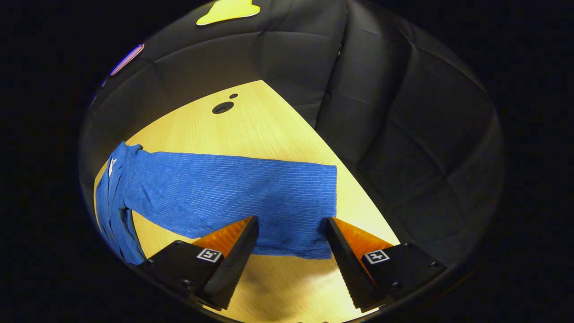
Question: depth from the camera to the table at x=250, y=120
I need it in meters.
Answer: Roughly 0.242 m

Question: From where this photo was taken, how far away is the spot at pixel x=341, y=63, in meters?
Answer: Roughly 0.356 m

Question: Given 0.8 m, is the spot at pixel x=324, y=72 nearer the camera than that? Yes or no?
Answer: Yes

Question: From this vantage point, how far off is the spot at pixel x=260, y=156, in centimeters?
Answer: Roughly 19.3 cm

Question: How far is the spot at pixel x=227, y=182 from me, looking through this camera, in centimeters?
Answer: Roughly 16.6 cm

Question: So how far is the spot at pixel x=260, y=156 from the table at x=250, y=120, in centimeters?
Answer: Roughly 9.7 cm

